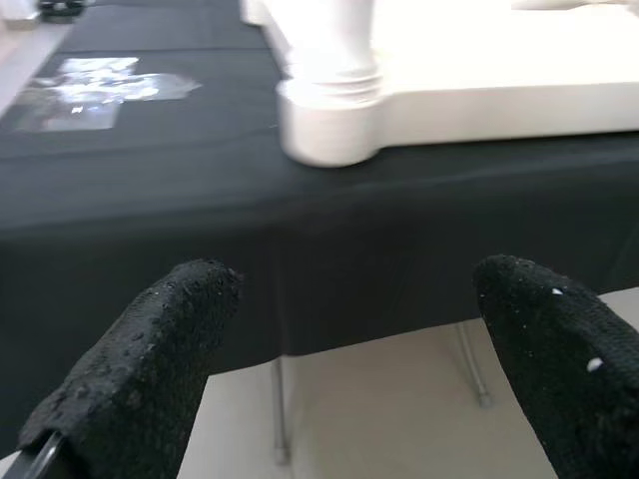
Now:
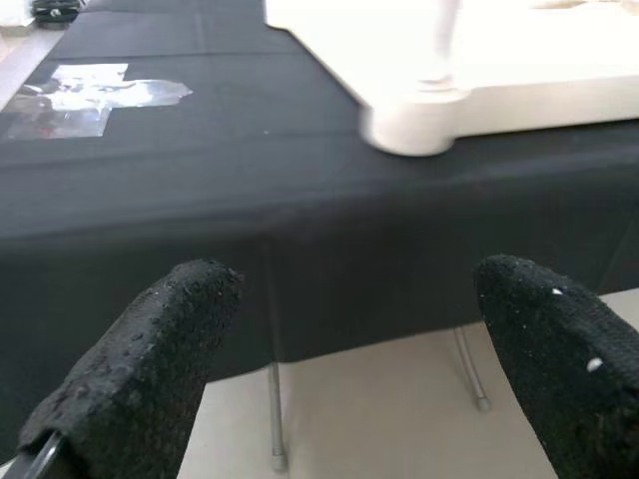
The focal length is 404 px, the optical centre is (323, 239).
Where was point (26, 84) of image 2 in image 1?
[34, 77]
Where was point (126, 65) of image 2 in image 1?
[135, 59]
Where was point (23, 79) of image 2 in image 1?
[31, 72]
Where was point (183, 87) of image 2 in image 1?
[191, 81]
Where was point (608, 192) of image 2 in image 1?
[613, 188]
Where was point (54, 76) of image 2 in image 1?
[62, 69]
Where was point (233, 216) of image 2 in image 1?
[240, 209]
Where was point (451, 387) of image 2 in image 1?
[453, 383]
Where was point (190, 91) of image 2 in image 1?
[198, 85]
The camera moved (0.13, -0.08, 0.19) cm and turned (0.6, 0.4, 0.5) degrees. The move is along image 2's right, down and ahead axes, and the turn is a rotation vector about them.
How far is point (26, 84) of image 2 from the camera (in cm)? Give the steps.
In image 1: (34, 77)
Lens distortion: small
With the camera's turn undone = (34, 77) rotated by (-0.6, -0.4, -0.5) degrees = (30, 84)
Parallax in x = 30 - 26 = 4 px, too small to triangulate
Estimated depth ≈ 28.5 cm
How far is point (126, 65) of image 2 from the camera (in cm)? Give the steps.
In image 1: (135, 59)
Lens distortion: small
With the camera's turn undone = (135, 59) rotated by (-0.6, -0.4, -0.5) degrees = (131, 65)
Parallax in x = 131 - 126 = 5 px, too small to triangulate
Estimated depth ≈ 32.7 cm
